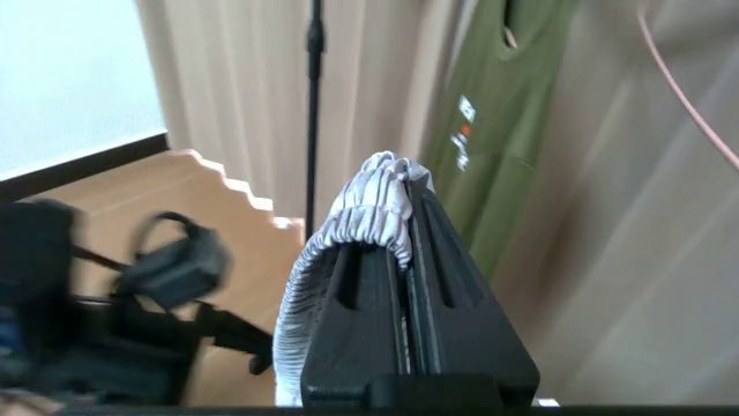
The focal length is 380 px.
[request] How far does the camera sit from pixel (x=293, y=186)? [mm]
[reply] 1195
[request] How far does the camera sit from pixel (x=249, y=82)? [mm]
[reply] 962
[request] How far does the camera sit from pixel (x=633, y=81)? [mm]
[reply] 545
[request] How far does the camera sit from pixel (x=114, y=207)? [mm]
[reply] 1358
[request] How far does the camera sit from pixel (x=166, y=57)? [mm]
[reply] 1127
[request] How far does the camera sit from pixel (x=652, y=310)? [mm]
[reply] 708
